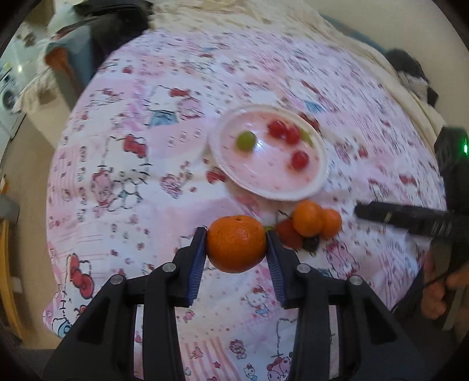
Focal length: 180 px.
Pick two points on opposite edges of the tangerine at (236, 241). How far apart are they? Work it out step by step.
Physical size ≈ 3.7 cm
Edges: (236, 215), (236, 273)
Apparent size = 273 − 215 = 58 px
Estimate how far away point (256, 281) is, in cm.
19.1
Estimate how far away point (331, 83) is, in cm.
43.1
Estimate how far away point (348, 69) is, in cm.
54.3
